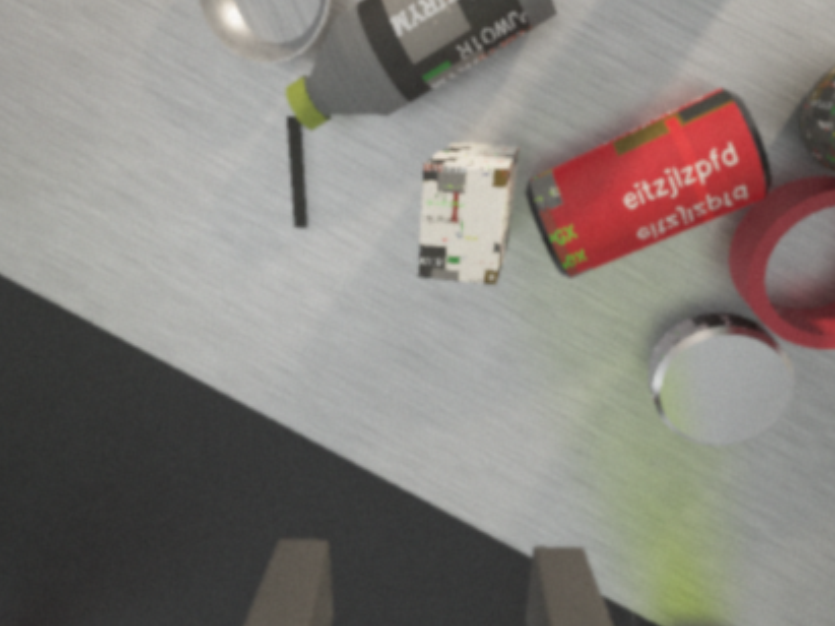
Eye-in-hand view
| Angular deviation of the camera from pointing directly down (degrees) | 22 |
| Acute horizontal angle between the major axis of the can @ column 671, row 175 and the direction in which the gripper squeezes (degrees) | 28 |
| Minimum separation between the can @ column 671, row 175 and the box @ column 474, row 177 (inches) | 0.3 |
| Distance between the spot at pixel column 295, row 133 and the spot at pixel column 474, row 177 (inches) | 6.8 |
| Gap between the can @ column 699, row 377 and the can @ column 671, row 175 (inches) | 2.6 |
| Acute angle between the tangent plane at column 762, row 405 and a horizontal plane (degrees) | 0 |
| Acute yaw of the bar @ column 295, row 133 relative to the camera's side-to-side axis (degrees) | 90 |
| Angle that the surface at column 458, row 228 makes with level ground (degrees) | 0 |
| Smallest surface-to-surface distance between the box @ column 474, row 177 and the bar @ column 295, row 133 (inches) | 4.0 |
